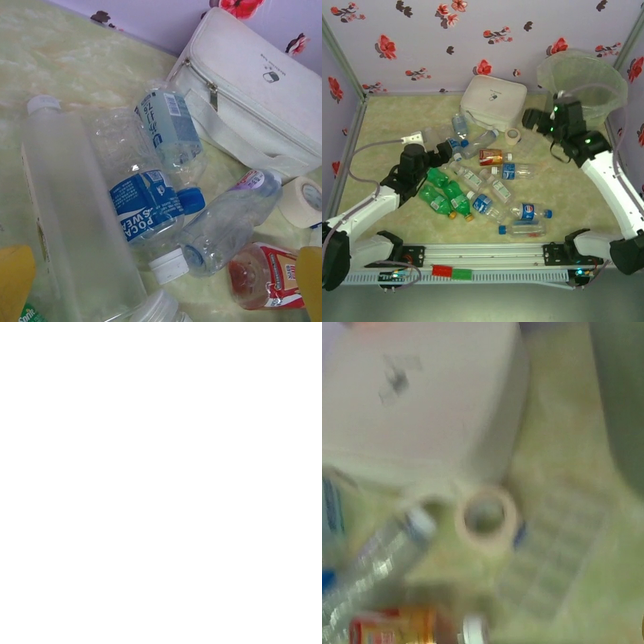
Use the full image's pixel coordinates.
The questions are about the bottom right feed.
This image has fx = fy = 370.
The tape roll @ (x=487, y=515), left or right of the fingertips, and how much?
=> right: 3.5 cm
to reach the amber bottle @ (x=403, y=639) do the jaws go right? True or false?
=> false
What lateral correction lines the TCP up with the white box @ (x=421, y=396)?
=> left: 3.6 cm
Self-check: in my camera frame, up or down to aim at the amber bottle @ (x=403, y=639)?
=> down
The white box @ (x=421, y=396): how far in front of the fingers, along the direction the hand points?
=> 33.3 cm
